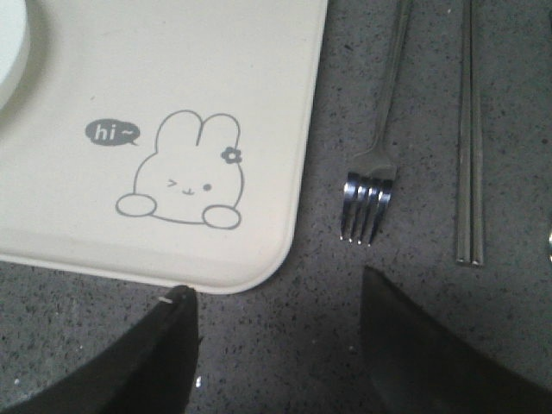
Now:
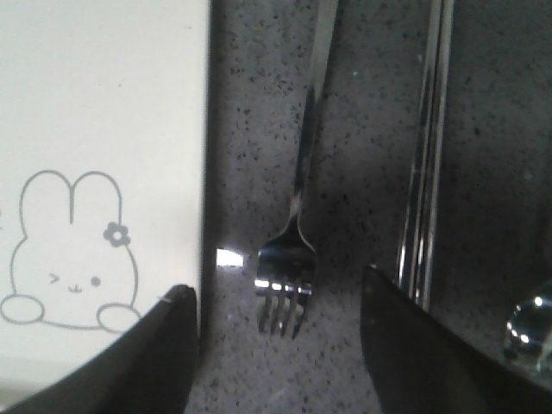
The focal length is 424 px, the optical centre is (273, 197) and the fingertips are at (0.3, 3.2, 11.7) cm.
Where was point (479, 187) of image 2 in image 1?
[509, 145]
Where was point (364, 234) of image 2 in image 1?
[427, 171]
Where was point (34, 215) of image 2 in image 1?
[167, 137]
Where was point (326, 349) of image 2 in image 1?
[398, 256]
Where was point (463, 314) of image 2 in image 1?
[512, 234]
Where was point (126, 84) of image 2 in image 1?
[256, 66]
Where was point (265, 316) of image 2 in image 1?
[347, 215]
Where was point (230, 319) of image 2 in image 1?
[316, 227]
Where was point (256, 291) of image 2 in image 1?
[342, 200]
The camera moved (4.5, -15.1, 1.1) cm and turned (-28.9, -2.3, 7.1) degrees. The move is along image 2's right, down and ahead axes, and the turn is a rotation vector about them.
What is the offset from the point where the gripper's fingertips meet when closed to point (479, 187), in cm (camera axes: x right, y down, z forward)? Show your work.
In image 1: (509, 145)
Lens distortion: small
With the camera's turn undone = (509, 145) rotated by (28.9, 2.3, -7.1) degrees = (570, -158)
Disparity in y = -158 - 187 = -345 px
Pixels from centre = -158 - 197 = -355 px
Depth = (focal length * move down - pixels from centre * move ahead) / disparity = (424 * (-15.1) - (-355) * 1.1) / (-345) = (-6402.4 - (-390.5)) / (-345) = -6011.9 / (-345) = 17.4 cm
Right of the camera = (x - centre x) * depth / focal length = (479 - 273) * 17.4 / 424 = 8.5 cm
Down from the camera = (y - centre y) * depth / focal length = (187 - 197) * 17.4 / 424 = -0.4 cm
From the fingertips = (right, down, depth) - fingertips = (8.5, -0.4, 17.4) - (0.3, 3.2, 11.7) = (8.2, -3.6, 5.7) cm
Would the fingertips close on that exact spot? no
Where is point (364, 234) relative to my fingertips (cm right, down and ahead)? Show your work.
In image 1: (427, 171)
Lens distortion: small
With the camera's turn undone = (427, 171) rotated by (28.9, 2.3, -7.1) degrees = (459, -101)
Disparity in y = -101 - 234 = -335 px
Pixels from centre = -101 - 197 = -298 px
Depth = (focal length * move down - pixels from centre * move ahead) / disparity = (424 * (-15.1) - (-298) * 1.1) / (-335) = (-6402.4 - (-327.8)) / (-335) = -6074.6 / (-335) = 18.1 cm
Right of the camera = (x - centre x) * depth / focal length = (364 - 273) * 18.1 / 424 = 3.9 cm
Down from the camera = (y - centre y) * depth / focal length = (234 - 197) * 18.1 / 424 = 1.6 cm
From the fingertips = (right, down, depth) - fingertips = (3.9, 1.6, 18.1) - (0.3, 3.2, 11.7) = (3.6, -1.6, 6.4) cm
Would the fingertips close on that exact spot? no
